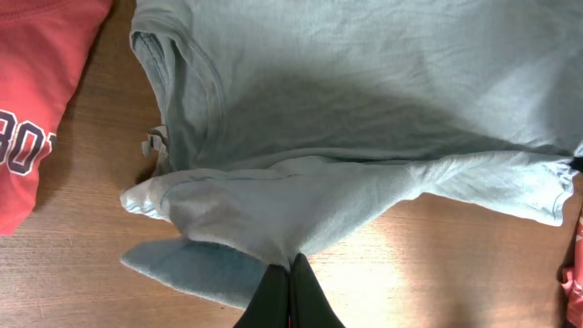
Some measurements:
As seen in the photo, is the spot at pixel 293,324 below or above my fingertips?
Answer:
below
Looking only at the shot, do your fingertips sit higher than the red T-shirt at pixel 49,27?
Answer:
no
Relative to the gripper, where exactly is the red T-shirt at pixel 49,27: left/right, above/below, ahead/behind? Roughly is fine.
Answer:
18 cm left, 7 cm up and 18 cm forward
